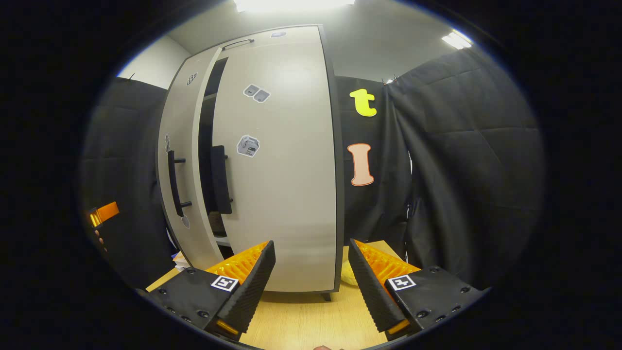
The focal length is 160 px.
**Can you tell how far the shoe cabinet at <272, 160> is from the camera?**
Around 28.9 cm.

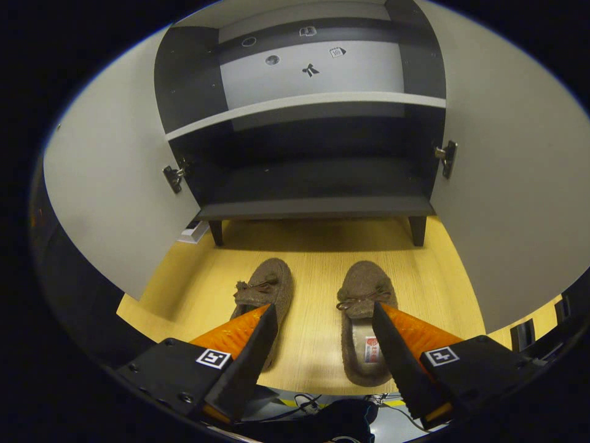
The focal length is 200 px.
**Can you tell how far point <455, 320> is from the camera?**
Around 20.9 cm.

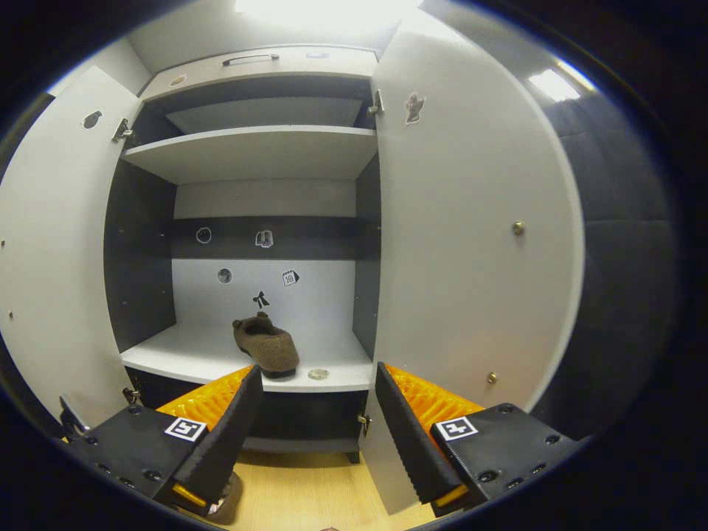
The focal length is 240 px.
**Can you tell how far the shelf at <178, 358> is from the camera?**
Around 32.2 cm.

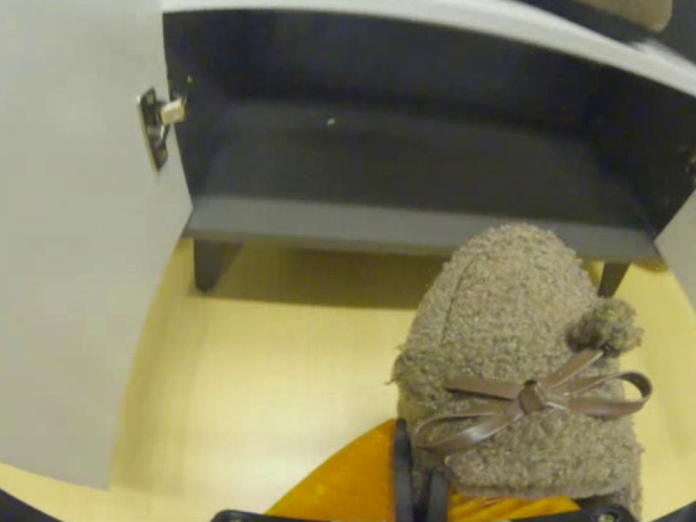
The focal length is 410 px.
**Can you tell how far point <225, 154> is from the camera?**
Around 42.3 cm.

